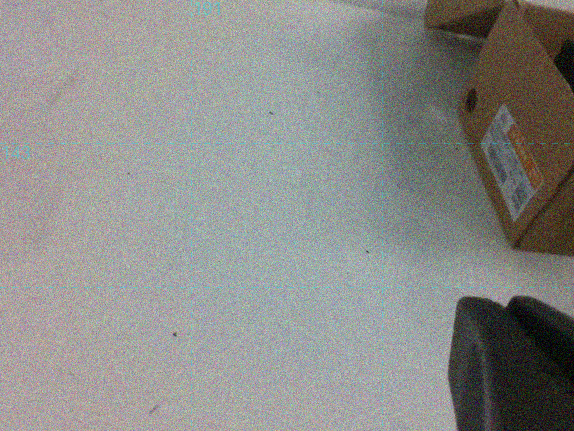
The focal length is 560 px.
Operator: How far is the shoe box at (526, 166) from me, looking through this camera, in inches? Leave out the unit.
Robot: 18.7
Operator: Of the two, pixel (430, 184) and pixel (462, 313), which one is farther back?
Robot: pixel (430, 184)
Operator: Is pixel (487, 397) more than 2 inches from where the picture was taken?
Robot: Yes
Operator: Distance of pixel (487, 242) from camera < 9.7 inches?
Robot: No
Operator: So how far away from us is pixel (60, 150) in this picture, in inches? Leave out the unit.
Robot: 18.3
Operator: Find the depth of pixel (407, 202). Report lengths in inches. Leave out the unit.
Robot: 19.9
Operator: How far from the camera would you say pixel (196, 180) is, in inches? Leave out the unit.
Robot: 18.6
